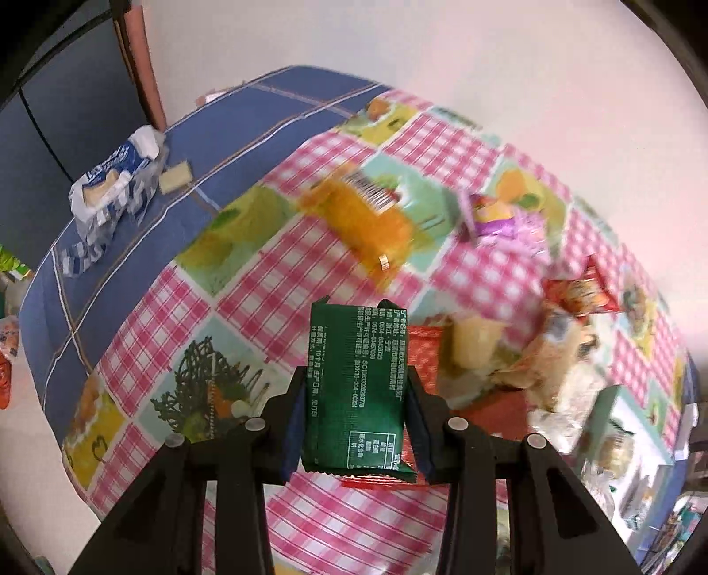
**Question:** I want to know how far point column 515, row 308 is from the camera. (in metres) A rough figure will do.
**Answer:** 0.22

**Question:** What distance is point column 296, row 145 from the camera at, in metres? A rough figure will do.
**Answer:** 0.28

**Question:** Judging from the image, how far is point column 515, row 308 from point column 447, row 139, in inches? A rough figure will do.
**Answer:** 9

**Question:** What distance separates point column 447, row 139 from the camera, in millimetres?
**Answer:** 296

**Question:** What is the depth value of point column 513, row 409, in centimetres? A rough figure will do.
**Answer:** 16

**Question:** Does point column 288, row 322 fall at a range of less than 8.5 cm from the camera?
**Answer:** No.

